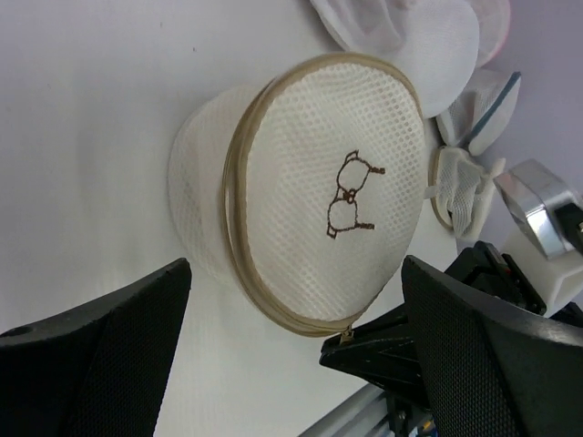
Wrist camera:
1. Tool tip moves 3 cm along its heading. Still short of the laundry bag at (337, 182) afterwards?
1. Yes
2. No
1. Yes
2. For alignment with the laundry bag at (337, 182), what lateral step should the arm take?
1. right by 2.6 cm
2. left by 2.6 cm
1. right by 2.6 cm
